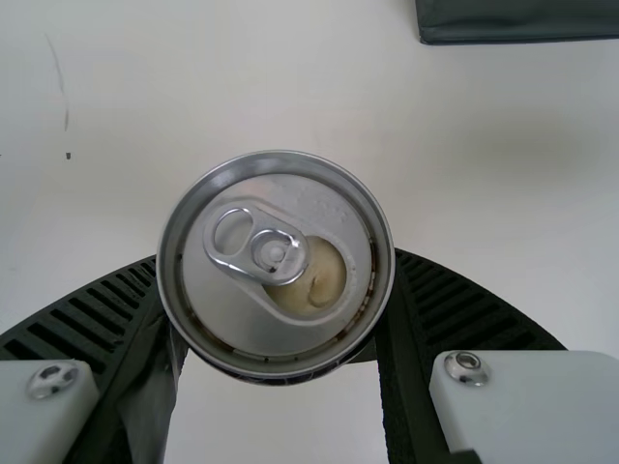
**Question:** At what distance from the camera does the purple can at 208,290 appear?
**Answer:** I'd estimate 10.1 centimetres.

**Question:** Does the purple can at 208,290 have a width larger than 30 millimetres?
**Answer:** yes

